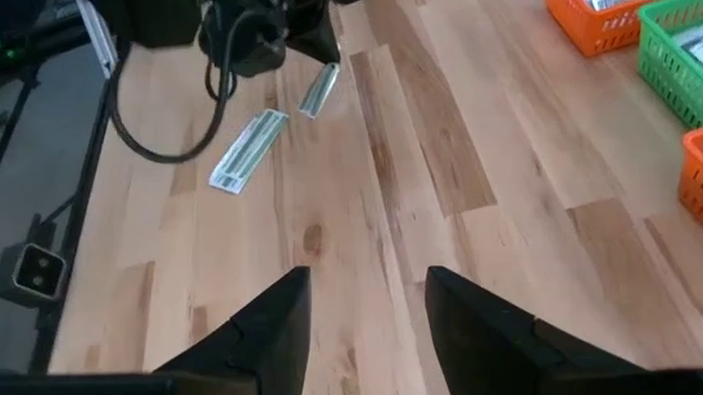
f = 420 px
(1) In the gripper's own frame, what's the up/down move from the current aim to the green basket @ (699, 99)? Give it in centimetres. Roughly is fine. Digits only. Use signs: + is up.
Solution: +3
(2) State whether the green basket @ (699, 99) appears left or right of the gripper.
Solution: right
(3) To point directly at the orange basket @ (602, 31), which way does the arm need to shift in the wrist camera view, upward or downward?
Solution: up
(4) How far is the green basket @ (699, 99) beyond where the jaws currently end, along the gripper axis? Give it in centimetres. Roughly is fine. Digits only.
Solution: 20
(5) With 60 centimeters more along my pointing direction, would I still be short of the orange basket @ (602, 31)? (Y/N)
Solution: N.
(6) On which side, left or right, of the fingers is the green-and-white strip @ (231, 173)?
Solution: left
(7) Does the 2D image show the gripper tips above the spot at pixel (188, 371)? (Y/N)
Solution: Y.
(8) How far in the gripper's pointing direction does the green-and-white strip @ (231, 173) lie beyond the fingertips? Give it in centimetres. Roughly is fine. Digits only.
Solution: 31
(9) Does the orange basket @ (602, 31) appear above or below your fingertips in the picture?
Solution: Above.
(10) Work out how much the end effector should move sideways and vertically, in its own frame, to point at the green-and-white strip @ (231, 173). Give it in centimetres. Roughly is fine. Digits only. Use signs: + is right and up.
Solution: (-12, -6)
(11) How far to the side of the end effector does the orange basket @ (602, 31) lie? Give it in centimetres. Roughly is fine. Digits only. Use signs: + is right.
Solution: +21
